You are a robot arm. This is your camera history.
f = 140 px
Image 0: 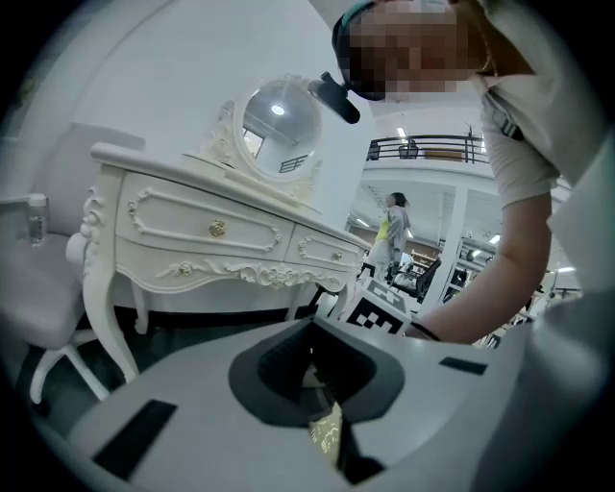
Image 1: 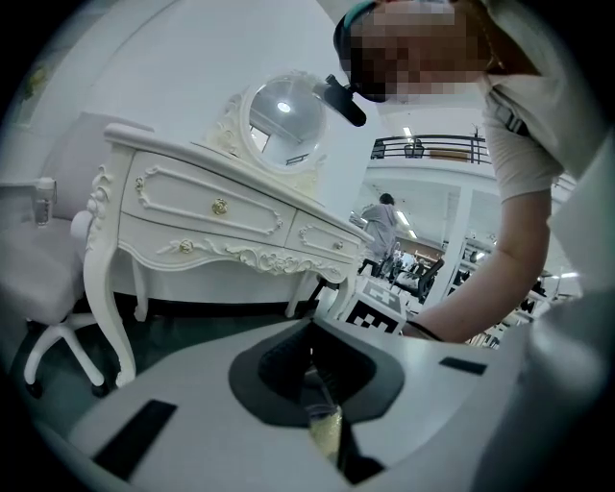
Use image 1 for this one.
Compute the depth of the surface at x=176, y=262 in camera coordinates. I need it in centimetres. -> 23.8 centimetres
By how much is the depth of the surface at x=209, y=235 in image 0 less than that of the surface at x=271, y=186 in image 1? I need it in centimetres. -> 6.7 centimetres
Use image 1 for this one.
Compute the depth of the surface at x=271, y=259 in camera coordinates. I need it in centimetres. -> 40.1 centimetres
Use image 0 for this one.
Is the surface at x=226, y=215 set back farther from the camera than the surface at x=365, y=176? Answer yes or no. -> no
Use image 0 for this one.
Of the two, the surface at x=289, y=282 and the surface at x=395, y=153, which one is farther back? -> the surface at x=395, y=153
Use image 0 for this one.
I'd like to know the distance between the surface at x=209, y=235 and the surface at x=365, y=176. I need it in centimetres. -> 373.4 centimetres
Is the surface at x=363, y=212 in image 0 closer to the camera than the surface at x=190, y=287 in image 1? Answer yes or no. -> no
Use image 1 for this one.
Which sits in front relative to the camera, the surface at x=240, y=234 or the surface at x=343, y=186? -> the surface at x=240, y=234
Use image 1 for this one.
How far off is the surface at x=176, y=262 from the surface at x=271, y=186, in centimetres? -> 26.7 centimetres
